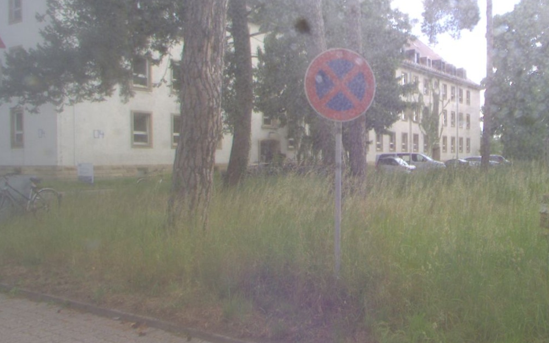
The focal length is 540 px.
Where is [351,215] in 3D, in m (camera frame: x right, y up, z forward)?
(0.79, -0.43, 5.42)

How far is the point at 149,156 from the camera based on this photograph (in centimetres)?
3611

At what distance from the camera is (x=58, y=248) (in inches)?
278

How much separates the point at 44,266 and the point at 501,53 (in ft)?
151

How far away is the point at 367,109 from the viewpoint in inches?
175

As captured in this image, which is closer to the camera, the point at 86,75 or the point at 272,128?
the point at 86,75

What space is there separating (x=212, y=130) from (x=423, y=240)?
3.68 metres

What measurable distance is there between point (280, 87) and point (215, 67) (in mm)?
25478

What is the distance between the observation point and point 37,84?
58.7 feet

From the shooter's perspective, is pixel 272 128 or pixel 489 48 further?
pixel 272 128

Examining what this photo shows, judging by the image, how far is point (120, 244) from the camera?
21.6ft

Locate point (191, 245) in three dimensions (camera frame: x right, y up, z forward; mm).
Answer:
(-847, -750, 5960)

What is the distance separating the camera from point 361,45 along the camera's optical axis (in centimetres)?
1267

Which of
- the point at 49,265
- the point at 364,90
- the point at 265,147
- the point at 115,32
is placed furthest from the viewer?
the point at 265,147

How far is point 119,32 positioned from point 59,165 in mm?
23693

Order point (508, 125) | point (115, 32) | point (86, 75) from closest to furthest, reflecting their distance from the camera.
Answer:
1. point (115, 32)
2. point (86, 75)
3. point (508, 125)

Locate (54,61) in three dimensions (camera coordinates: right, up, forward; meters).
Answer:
(-6.53, 3.21, 17.67)

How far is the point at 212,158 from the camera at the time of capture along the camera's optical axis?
7.44 m

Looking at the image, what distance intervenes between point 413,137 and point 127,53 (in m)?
60.0

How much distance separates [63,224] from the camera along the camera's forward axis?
7.42 meters

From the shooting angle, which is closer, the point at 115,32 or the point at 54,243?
the point at 54,243

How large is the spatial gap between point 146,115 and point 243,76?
2150cm

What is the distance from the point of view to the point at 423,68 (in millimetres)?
64818
